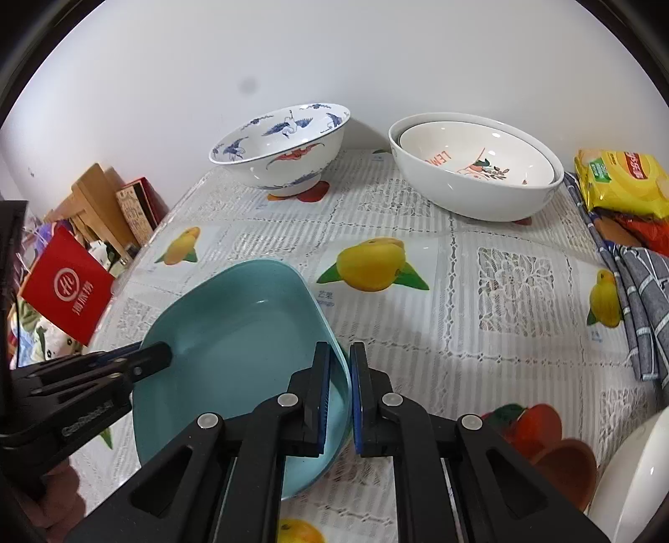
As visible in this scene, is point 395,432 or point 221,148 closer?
point 395,432

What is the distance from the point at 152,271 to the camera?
27.3cm

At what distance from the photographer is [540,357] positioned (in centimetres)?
14.4

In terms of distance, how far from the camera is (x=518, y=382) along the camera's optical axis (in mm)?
139

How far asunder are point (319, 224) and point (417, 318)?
14.2 centimetres

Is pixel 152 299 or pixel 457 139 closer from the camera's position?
pixel 152 299

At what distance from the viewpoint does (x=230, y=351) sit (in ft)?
0.507

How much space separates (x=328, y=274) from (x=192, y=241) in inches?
7.91

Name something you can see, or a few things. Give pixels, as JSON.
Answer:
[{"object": "red packet", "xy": [644, 230]}, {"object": "yellow snack packet", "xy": [623, 184]}, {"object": "blue-grey checked cloth", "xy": [644, 293]}]

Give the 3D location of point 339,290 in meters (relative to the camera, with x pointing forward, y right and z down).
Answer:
(0.206, 0.000, 0.004)

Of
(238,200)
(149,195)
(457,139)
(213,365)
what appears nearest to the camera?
(213,365)

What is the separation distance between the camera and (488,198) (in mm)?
178

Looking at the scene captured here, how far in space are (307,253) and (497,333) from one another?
174 millimetres

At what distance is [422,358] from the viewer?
0.542ft

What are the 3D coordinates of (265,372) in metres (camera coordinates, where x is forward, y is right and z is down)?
(0.145, -0.045, 0.053)

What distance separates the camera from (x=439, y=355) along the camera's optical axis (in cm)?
16.4

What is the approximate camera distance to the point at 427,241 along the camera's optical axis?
0.221 meters

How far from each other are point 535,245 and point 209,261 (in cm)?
34.5
